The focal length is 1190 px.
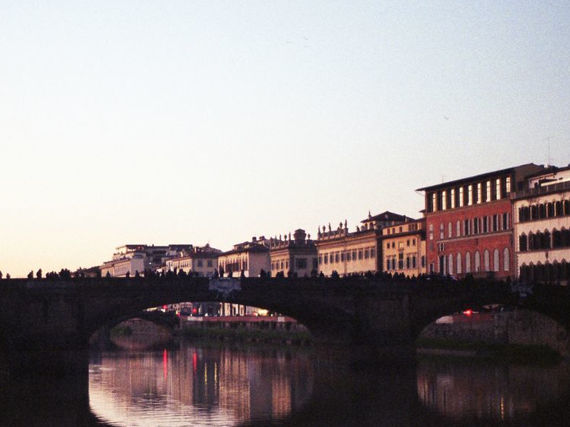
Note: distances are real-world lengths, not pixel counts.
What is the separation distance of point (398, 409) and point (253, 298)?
22789 mm

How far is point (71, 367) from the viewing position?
70.8m

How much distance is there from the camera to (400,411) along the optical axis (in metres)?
55.6

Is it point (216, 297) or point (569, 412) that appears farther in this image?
point (216, 297)

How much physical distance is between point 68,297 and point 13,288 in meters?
3.43

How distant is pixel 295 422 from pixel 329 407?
6224mm

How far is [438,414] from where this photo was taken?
54174mm

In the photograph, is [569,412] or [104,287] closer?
[569,412]

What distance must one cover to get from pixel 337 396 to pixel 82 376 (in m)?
16.2

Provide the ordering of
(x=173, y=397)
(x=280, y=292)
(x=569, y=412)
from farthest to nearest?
(x=280, y=292) → (x=173, y=397) → (x=569, y=412)

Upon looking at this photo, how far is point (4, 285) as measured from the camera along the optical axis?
69.4 meters

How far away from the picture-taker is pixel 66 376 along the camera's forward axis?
231ft

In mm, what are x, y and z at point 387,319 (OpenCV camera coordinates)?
(6798, 7064, 79496)

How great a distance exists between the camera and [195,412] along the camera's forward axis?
5690 centimetres

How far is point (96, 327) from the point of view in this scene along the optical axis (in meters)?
72.7

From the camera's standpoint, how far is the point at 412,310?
80.3 m

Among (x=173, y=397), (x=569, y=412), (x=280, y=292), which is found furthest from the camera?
(x=280, y=292)

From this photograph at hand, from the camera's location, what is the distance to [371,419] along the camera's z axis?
52.4 meters

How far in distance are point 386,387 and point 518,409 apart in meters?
13.5

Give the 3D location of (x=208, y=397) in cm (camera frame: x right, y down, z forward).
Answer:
(-424, 1022, 6575)

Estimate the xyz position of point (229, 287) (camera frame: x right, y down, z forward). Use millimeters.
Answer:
(-3565, 4710, 76094)

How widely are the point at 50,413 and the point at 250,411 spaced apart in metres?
9.65
